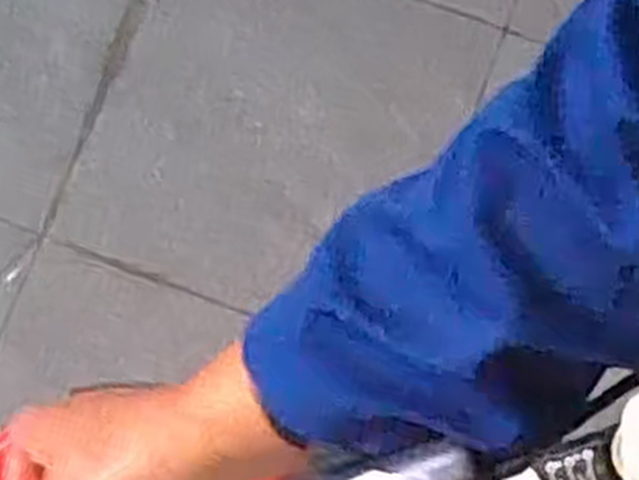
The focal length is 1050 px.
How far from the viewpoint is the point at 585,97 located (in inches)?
12.03

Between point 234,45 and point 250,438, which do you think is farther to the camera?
point 234,45

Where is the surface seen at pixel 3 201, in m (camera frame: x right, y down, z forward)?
(-0.348, -0.043, 1.166)

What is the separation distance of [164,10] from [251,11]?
0.097 meters

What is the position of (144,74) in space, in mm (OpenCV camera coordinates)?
(-192, -182, 1141)

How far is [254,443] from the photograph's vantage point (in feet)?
1.209

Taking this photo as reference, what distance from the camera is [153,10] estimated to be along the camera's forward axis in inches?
44.94

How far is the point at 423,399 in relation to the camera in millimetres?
341

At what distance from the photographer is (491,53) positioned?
3.846 ft

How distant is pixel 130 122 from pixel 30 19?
0.165 metres

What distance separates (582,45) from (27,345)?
3.124 ft

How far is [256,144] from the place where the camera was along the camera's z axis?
1145 mm

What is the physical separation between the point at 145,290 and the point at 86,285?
64 millimetres

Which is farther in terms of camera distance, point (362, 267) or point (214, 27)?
point (214, 27)

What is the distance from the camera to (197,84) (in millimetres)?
1149

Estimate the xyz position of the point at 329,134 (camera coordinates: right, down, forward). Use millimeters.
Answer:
(11, -117, 1154)

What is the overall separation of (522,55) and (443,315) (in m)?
0.885

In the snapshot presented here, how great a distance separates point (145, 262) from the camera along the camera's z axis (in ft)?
3.797

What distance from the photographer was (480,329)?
0.323m

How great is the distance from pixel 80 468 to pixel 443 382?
15.4 cm

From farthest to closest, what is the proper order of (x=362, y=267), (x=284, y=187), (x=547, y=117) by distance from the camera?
(x=284, y=187), (x=362, y=267), (x=547, y=117)

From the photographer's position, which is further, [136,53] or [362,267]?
[136,53]

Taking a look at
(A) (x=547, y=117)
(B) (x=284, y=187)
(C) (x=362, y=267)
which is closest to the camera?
(A) (x=547, y=117)
